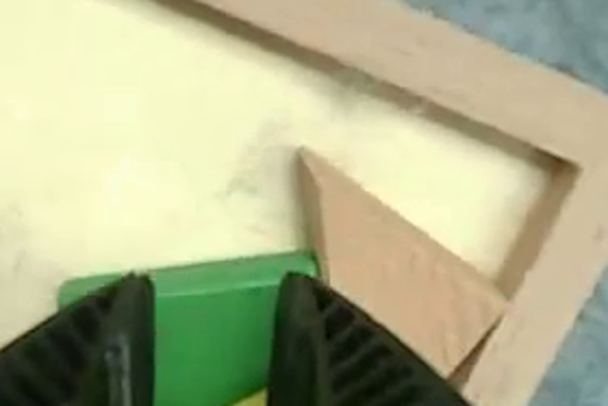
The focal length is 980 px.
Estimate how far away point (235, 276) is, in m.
0.131
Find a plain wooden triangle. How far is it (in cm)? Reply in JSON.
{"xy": [415, 285], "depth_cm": 13.2}
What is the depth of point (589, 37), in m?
0.132
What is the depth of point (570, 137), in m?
0.126
